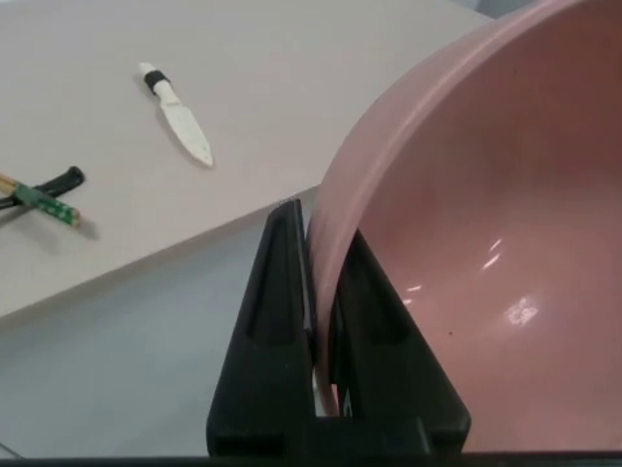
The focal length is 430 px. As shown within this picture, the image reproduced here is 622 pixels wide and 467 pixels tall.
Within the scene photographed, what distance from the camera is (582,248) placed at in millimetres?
166

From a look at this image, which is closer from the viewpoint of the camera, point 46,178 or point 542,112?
point 542,112

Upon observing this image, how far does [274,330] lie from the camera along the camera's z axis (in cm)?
7.8

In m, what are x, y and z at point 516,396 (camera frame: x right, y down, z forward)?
(0.074, 0.059, 0.156)

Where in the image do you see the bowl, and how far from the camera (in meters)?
(513, 247), 0.169 meters

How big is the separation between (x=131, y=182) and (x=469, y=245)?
27.0 centimetres

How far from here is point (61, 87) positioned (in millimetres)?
425

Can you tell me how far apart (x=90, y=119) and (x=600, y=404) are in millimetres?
426

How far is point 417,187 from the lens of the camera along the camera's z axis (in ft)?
0.478

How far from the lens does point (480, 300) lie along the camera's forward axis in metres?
0.169

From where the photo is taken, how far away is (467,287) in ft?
0.552

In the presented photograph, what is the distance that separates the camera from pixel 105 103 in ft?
1.359

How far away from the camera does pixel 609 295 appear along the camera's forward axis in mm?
162

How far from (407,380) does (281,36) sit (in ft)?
2.108

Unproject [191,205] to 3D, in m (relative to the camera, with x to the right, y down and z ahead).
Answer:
(-0.095, -0.022, 0.327)

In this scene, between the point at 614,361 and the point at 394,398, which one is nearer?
the point at 394,398

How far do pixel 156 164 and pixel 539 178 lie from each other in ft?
0.967

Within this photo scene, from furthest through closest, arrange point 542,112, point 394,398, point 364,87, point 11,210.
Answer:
point 364,87 > point 11,210 > point 542,112 > point 394,398
